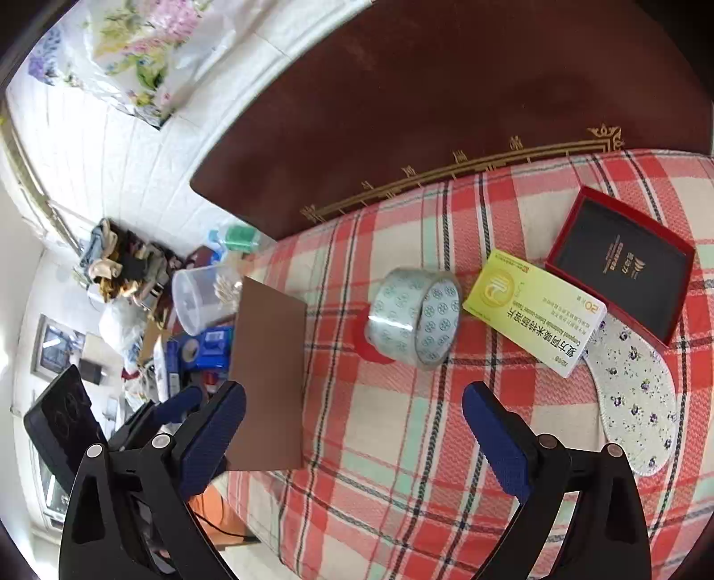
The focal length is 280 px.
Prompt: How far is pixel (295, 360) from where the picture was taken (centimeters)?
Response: about 38.6 cm

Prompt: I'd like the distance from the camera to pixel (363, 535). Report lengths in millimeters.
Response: about 227 mm

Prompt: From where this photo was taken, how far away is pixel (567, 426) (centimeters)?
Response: about 15.6 cm

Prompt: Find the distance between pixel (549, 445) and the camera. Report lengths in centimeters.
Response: about 6.0 cm

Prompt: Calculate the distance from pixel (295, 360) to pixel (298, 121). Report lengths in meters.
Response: about 0.328 m

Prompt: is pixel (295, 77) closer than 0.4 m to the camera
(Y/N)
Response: Y

